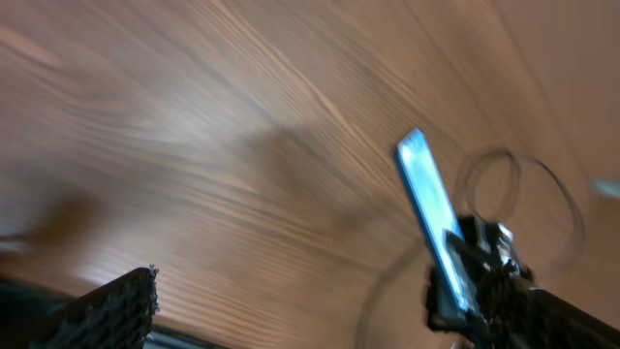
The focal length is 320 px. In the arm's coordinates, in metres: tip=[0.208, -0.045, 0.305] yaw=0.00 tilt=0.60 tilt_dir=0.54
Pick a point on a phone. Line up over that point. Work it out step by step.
Phone: at (420, 177)
Spot straight below the gripper: (172, 164)
Error right in the image ≈ 0.173 m
Error up in the image ≈ 0.004 m
Image right, in the arm's axes = (cos(yaw), sin(yaw)) = (cos(0.00), sin(0.00)) = (1.000, 0.000)
Image up, in the arm's axes = (-sin(yaw), cos(yaw)) = (0.000, 1.000)
Move = error right · image right + error up · image up = 0.173 · (1.000, 0.000) + 0.004 · (0.000, 1.000) = (0.173, 0.004) m
Goal = tip + move = (0.208, -0.045) + (0.173, 0.004) = (0.381, -0.041) m
Length of the move = √(0.173² + 0.004²) = 0.173 m
Already lined up (within 0.02 m)? 0.173 ≥ 0.02, so no
